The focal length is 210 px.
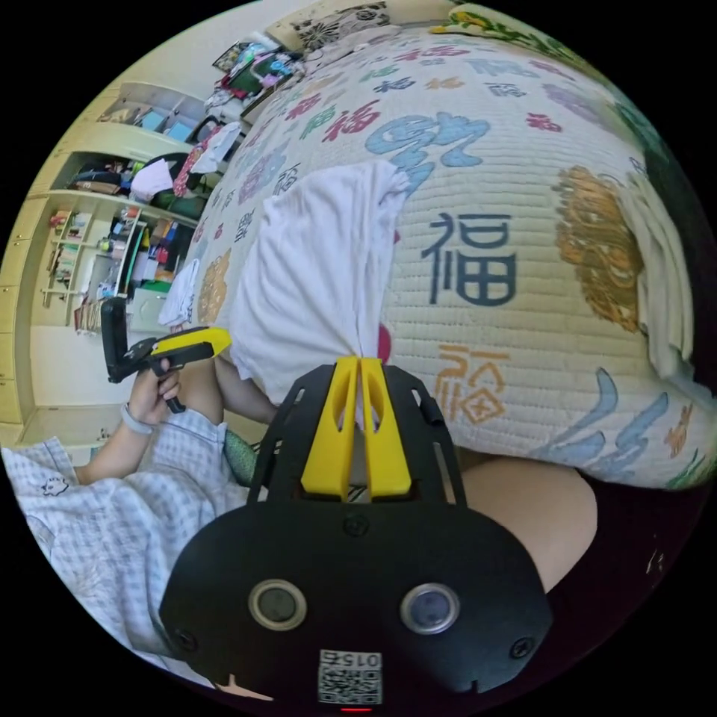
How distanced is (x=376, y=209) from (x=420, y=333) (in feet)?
0.359

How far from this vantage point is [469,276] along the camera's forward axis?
11.7cm

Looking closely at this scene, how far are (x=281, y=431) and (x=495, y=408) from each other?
120 millimetres

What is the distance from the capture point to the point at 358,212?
0.149 meters

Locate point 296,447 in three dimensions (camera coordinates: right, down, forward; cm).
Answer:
(-2.3, 2.9, 6.9)

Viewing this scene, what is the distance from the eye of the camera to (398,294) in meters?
0.143

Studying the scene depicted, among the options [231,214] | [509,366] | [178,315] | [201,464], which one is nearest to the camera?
[509,366]

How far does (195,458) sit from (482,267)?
0.385m

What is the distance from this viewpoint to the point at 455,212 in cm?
11.8

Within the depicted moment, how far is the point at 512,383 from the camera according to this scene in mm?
105

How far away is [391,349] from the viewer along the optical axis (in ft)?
0.482

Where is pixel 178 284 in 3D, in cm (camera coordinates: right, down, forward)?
(-46.9, -20.5, 39.8)

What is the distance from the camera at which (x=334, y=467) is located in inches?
2.52

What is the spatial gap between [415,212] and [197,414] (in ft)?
1.280

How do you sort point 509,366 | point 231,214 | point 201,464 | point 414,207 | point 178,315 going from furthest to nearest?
point 178,315 > point 231,214 > point 201,464 > point 414,207 > point 509,366

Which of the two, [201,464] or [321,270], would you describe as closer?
[321,270]

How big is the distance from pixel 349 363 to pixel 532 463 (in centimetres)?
15.0

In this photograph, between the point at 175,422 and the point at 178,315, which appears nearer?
the point at 175,422

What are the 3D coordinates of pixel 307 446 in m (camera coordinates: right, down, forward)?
(-0.019, 0.029, 0.070)

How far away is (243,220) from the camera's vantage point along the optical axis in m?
0.279

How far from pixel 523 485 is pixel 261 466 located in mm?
163

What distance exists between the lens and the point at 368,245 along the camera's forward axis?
0.147 m

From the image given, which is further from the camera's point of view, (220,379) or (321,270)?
(220,379)
